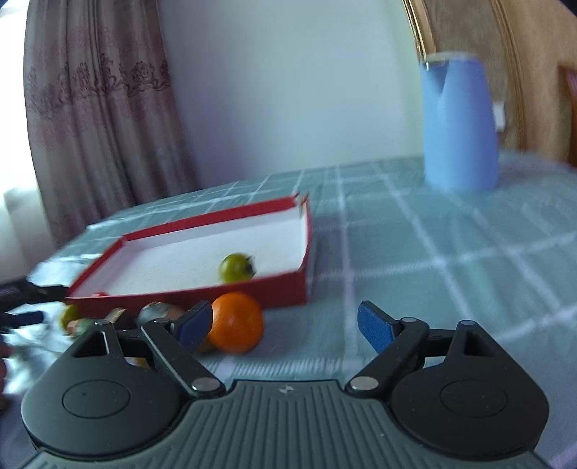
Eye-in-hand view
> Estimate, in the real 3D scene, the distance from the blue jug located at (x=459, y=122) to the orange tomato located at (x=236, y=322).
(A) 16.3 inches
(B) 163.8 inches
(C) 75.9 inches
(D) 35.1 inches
A
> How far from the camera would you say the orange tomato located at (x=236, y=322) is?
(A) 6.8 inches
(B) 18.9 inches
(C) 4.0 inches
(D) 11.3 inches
A
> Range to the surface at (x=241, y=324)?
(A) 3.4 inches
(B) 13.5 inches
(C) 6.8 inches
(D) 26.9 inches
C
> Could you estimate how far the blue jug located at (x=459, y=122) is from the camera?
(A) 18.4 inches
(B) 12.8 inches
B
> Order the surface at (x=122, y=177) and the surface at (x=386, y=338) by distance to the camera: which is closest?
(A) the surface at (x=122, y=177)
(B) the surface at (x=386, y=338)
B
